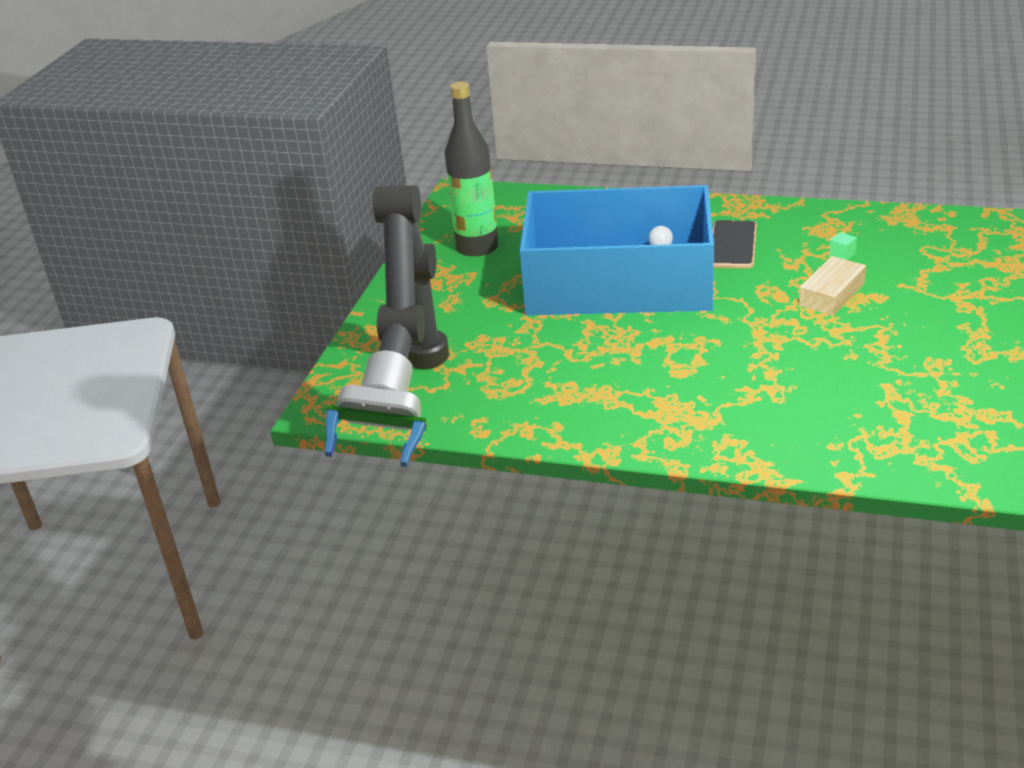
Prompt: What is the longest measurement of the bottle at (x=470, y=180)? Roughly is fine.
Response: roughly 0.3 m

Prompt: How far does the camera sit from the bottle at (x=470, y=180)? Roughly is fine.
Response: roughly 2.1 m

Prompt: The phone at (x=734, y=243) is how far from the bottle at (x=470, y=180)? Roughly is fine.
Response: roughly 0.5 m

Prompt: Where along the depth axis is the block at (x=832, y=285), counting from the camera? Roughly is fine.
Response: roughly 2.0 m

